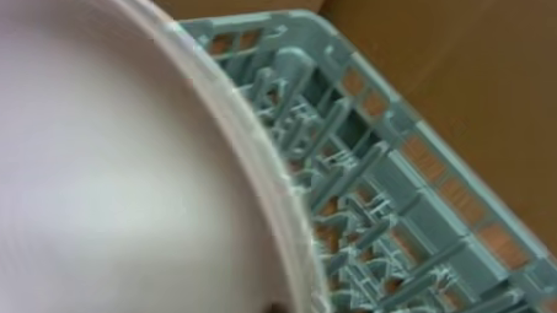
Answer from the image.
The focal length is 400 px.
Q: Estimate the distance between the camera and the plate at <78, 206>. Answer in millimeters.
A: 134 mm
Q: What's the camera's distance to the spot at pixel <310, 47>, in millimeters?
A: 424 mm
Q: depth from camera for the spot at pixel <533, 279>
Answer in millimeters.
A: 322 mm
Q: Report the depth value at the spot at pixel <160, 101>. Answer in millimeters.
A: 123 mm
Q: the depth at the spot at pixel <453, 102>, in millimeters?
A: 527 mm
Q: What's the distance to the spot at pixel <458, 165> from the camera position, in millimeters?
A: 351 mm
